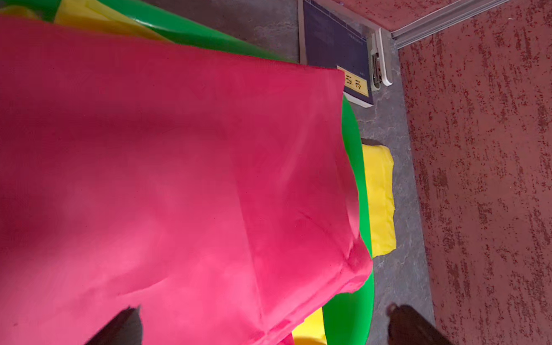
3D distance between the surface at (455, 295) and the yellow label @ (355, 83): 21.1 in
